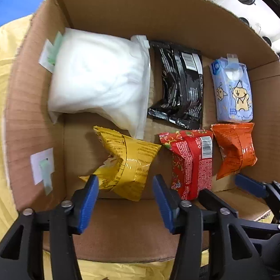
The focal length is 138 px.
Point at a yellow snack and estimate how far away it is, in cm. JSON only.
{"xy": [129, 164], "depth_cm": 12.0}
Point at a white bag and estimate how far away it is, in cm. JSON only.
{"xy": [99, 78], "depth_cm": 10.7}
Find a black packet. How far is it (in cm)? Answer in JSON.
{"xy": [180, 83], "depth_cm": 14.9}
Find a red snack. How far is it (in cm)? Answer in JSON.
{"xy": [191, 164], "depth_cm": 14.7}
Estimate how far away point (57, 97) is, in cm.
10.5
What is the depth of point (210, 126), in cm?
17.1
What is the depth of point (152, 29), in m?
0.13
